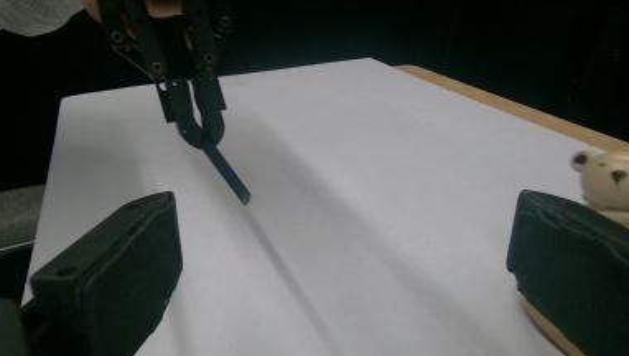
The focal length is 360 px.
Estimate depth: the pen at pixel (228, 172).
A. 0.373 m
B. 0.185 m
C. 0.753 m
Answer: B
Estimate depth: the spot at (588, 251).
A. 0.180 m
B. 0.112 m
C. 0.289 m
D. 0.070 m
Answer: D
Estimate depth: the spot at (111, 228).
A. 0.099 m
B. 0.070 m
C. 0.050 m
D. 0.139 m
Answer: B
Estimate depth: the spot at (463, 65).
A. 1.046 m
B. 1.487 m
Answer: B
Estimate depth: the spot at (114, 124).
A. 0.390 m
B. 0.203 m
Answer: A
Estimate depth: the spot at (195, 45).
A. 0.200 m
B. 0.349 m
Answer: A
